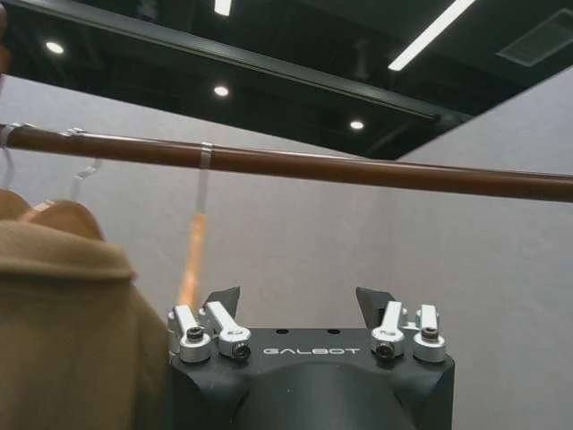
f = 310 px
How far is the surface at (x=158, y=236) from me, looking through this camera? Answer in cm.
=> Around 135.3 centimeters.
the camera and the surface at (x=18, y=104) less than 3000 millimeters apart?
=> Yes.
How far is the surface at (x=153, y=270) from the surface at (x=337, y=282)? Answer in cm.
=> Around 90.1 centimeters.
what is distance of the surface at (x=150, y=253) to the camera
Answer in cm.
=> Around 133.1 centimeters.
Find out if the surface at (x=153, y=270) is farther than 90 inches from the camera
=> No.
